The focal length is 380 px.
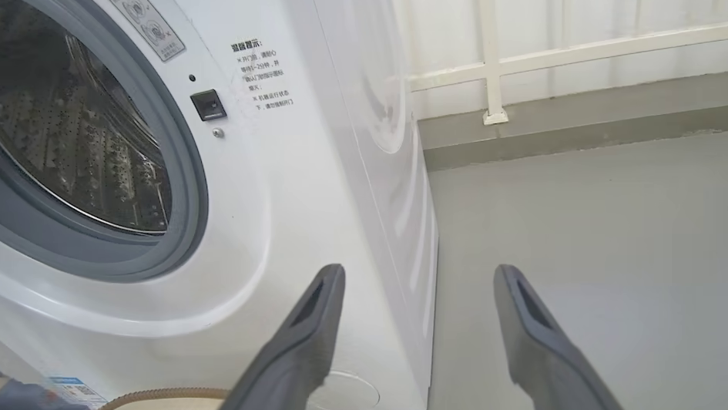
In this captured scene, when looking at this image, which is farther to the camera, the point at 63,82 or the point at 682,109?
the point at 682,109

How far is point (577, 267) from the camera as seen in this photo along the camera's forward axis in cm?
62.6

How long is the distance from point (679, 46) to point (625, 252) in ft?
2.072

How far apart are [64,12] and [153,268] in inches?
9.99

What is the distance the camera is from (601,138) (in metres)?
0.901

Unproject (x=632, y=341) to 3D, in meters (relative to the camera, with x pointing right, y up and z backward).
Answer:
(0.380, -0.195, -0.485)

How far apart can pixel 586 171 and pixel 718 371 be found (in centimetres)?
53.0

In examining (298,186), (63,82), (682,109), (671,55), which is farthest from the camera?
(671,55)

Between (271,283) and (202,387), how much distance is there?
0.847 ft

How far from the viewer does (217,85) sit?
30.1 centimetres

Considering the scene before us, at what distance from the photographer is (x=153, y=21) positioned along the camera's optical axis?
0.935ft

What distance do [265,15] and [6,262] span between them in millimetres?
486

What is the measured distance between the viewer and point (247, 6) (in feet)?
0.813

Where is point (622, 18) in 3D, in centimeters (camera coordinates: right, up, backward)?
(63.9, 46.6, -85.9)

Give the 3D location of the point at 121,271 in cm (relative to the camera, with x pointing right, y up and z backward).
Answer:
(-27.4, -7.6, -45.3)

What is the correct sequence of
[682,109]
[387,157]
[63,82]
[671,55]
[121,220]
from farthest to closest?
[671,55], [682,109], [63,82], [121,220], [387,157]

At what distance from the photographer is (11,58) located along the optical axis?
55.1 cm

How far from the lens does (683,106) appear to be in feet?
2.736

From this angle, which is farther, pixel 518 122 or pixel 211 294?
pixel 518 122

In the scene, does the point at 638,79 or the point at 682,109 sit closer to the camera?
the point at 682,109

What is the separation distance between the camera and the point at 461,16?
3.058 ft

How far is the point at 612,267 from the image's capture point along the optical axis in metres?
0.601

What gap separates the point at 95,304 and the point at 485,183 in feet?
2.622
